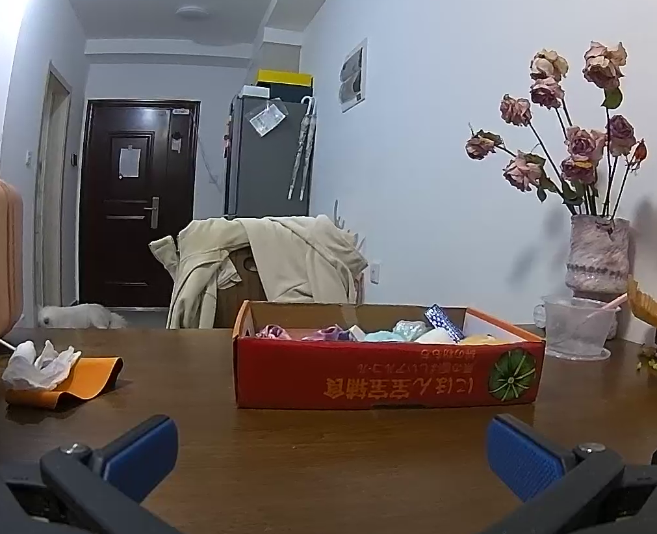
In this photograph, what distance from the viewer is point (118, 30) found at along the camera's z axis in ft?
12.827

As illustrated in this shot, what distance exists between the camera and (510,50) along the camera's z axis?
1261mm

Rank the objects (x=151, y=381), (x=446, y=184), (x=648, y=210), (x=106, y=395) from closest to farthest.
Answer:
(x=106, y=395) → (x=151, y=381) → (x=648, y=210) → (x=446, y=184)

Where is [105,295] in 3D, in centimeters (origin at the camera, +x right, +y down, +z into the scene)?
(-223.1, 25.9, 450.5)

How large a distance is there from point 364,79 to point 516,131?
52.41 inches

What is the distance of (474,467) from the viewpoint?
13.78 inches

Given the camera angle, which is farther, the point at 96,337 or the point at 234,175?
the point at 234,175

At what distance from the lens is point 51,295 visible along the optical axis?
3.682m

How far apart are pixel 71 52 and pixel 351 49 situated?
266.5 centimetres

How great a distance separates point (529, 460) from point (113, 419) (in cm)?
39.0

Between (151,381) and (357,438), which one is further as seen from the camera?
(151,381)

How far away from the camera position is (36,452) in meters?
0.314

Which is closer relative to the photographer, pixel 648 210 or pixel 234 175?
pixel 648 210

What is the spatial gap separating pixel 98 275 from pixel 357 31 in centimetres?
345.5

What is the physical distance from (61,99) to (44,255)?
1.395 m

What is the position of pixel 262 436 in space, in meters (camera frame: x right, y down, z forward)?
(-0.056, 0.143, 0.393)

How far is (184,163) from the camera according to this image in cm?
471.1

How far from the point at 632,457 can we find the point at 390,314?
0.403 metres

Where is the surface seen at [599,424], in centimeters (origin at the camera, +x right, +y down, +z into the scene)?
(28.3, 16.0, 43.0)

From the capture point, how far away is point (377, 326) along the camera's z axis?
692mm

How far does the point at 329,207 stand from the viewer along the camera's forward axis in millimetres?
2916

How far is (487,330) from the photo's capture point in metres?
0.628

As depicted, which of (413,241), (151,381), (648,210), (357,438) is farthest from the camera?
(413,241)
